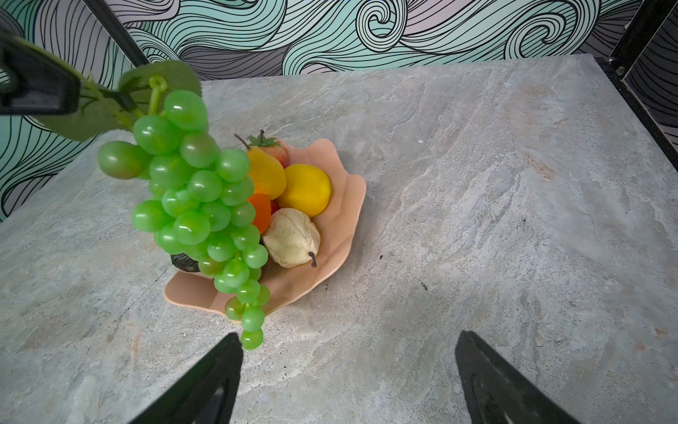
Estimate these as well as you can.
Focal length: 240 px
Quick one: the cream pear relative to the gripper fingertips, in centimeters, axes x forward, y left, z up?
(15.9, 5.9, 2.1)

